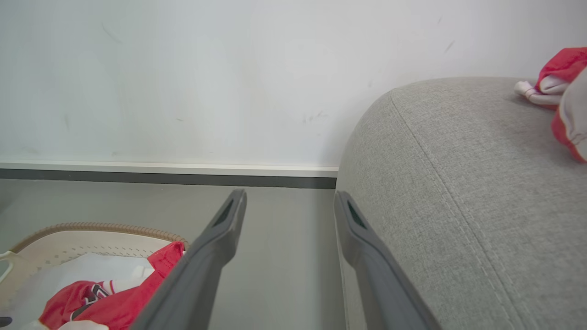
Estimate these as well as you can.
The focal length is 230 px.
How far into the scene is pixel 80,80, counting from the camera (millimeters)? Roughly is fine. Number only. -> 431
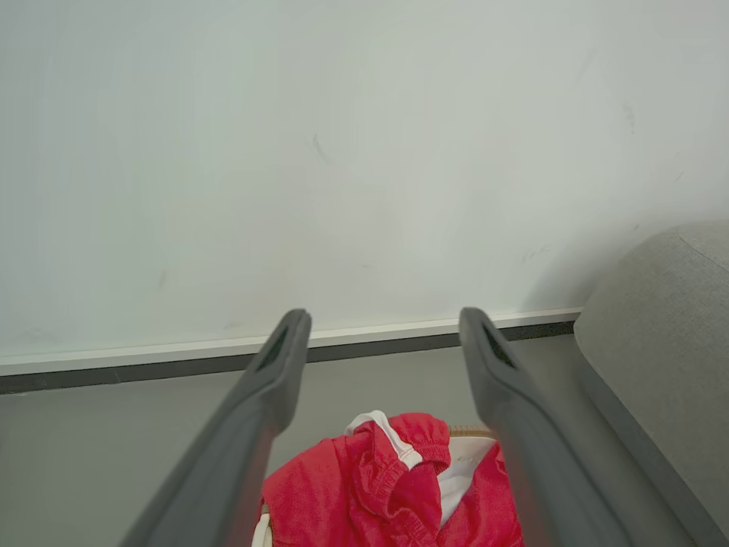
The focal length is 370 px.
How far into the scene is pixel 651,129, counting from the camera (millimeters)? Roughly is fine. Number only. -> 530
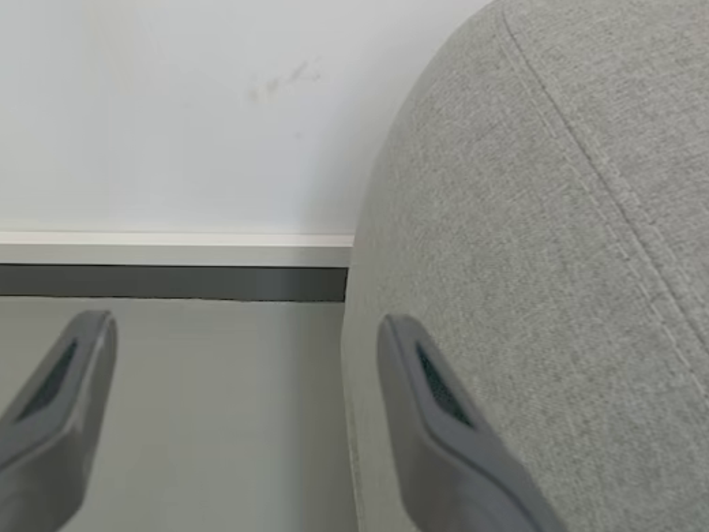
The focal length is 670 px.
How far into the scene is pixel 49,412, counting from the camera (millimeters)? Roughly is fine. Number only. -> 79
